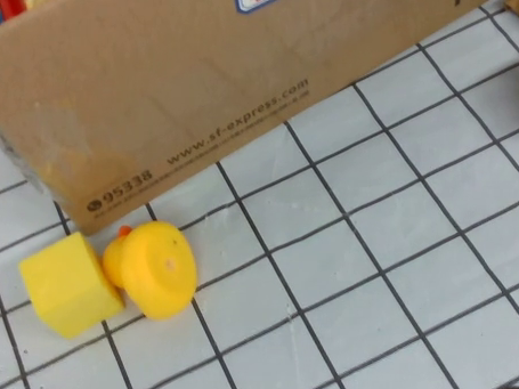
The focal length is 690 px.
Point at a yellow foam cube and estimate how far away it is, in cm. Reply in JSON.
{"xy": [71, 292], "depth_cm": 34.6}
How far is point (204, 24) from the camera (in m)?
0.32
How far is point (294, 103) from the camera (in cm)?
40.6
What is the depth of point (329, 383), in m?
0.34
